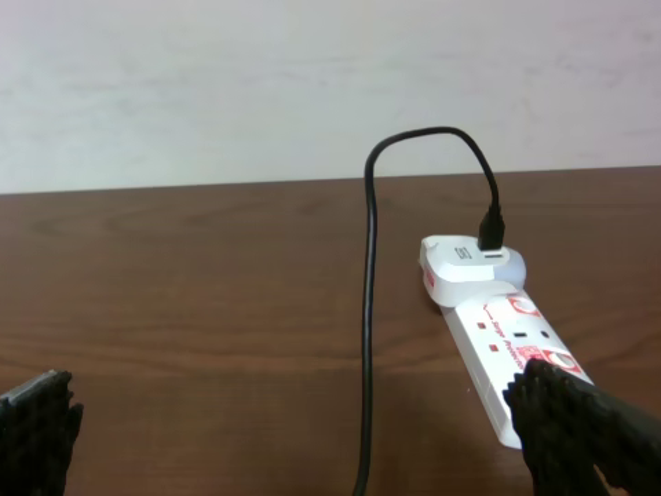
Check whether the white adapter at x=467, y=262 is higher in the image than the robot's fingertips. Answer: yes
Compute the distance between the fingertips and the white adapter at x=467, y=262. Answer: 10.5 inches
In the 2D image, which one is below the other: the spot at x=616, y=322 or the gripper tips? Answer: the gripper tips
